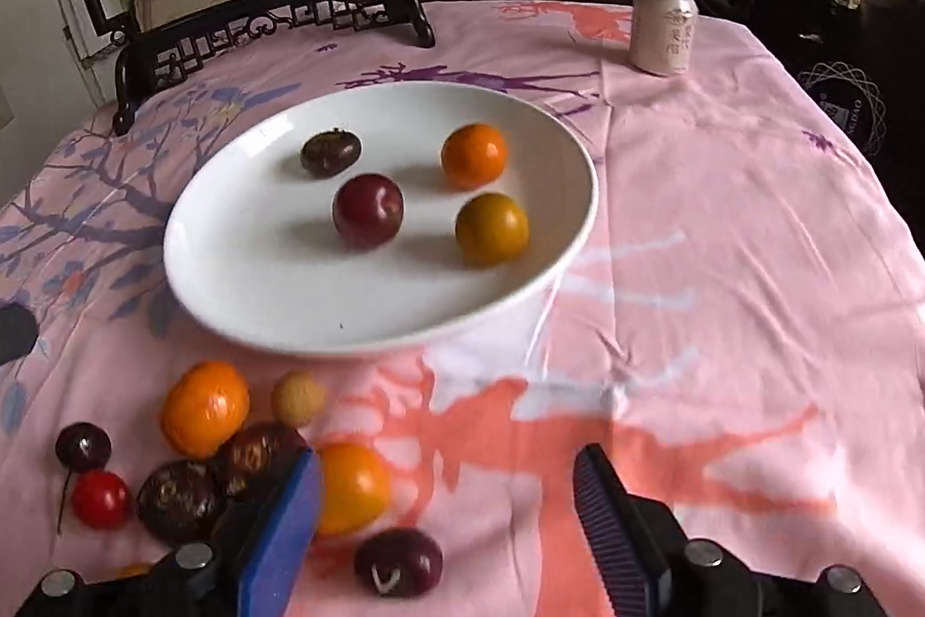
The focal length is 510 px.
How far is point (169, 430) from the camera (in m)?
0.190
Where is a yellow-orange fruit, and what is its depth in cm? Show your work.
Pixel: (493, 229)
Endpoints: (457, 240), (527, 217)
Size in pixels = √((527 - 457)² + (240 - 217)²) = 74 px
Physical size ≈ 3.7 cm
Depth = focal length × physical size / size in pixels = 510 × 3.7 / 74 = 25.5 cm
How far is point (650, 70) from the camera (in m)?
0.429
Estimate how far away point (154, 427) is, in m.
0.225
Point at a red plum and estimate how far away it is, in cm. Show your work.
Pixel: (369, 210)
Endpoints: (368, 174), (368, 250)
Size in pixels = 250 - 174 = 76 px
Physical size ≈ 4.1 cm
Depth = focal length × physical size / size in pixels = 510 × 4.1 / 76 = 27.5 cm
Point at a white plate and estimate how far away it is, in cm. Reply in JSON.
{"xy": [261, 299], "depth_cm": 26.3}
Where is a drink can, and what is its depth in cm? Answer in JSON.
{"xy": [664, 28], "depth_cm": 39.0}
